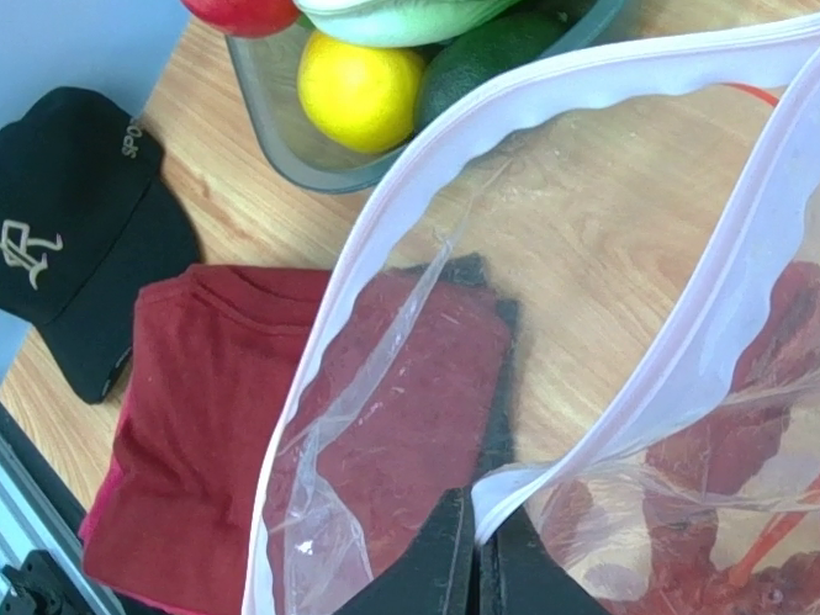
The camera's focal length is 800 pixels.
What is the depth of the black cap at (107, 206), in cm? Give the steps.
Real span: about 17.4 cm
Edge pixels: (6, 312), (163, 149)
Span in pixels = sqrt((163 - 6)^2 + (312 - 149)^2) = 226 px
Distance = focal length * real span / span in pixels = 800 * 17.4 / 226 = 61.6 cm
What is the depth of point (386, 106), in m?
0.453
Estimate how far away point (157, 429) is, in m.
0.520
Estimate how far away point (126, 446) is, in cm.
52.6
